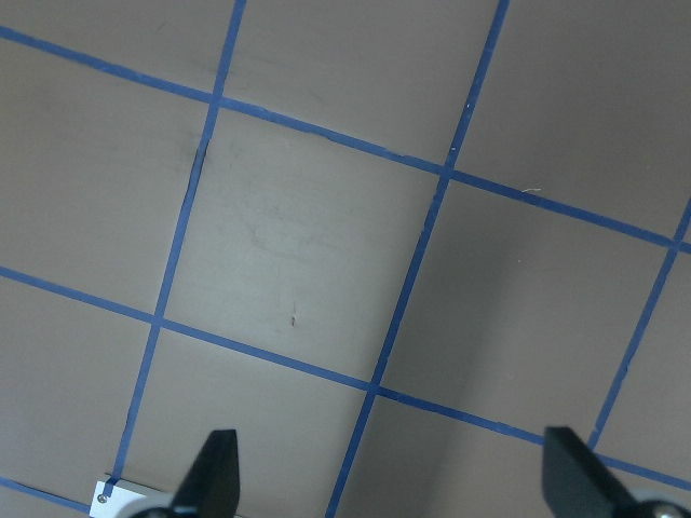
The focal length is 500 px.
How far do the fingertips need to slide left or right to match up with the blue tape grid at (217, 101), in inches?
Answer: Left 5.6 inches.
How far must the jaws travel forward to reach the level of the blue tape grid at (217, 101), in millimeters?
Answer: 357 millimeters.
